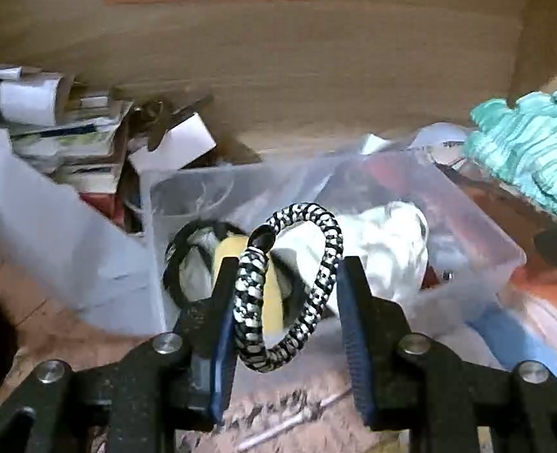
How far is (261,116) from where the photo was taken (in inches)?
16.25

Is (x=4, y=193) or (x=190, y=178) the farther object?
(x=190, y=178)

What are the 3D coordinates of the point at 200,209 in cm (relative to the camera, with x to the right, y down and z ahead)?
(-6.7, -1.4, 34.1)

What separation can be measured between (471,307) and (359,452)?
13.9 centimetres

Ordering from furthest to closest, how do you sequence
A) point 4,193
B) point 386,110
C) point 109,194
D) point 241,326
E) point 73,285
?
point 386,110 → point 109,194 → point 73,285 → point 4,193 → point 241,326

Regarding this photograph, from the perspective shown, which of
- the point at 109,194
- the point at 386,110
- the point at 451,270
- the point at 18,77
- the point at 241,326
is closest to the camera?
the point at 241,326

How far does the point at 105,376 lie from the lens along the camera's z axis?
3.01 inches

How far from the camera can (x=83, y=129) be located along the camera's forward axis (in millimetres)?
265

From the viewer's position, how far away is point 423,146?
505 millimetres

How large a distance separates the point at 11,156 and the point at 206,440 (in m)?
0.22

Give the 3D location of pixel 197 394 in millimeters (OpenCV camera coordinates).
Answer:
(-16, 34, 74)

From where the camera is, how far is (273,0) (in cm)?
33.6

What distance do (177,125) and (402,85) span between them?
276 mm

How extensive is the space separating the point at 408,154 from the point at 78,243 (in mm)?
302

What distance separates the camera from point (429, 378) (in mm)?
70

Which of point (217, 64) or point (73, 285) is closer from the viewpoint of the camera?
point (73, 285)

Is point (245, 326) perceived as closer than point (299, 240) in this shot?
Yes

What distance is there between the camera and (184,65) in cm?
35.3

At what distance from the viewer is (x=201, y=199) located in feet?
1.11

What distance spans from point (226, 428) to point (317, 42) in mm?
359

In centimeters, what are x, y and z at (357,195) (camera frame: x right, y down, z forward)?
(8.2, -3.1, 40.4)

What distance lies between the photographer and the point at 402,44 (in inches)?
15.84

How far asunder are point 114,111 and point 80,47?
0.291ft
